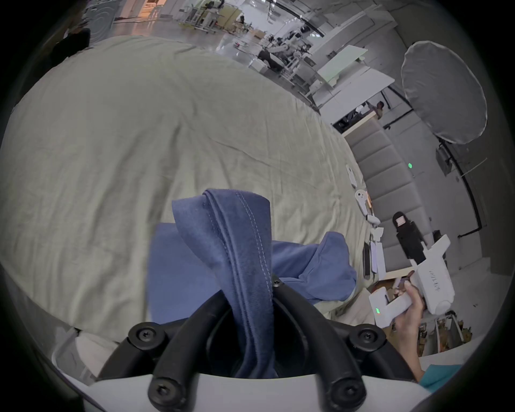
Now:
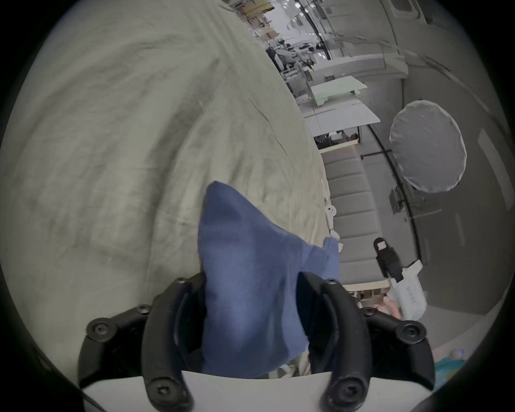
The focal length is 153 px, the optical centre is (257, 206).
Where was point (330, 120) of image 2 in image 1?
[348, 97]
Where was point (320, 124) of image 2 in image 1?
[340, 105]
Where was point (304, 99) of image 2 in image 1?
[317, 86]
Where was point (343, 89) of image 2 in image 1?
[348, 61]
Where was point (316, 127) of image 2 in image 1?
[338, 109]
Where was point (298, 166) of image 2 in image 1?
[289, 169]
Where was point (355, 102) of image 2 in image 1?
[364, 69]
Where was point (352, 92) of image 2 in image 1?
[358, 60]
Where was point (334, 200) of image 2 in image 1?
[369, 181]
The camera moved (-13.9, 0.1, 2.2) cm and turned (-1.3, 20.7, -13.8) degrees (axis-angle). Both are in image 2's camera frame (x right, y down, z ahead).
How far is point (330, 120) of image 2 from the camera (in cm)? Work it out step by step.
Match in image 1: (348, 97)
Lens distortion: too large to triangulate
Depth by eye ~ 264.5 cm
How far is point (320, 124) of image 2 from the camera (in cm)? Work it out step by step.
Match in image 1: (340, 105)
Lens distortion: too large to triangulate
Depth by eye ~ 272.5 cm
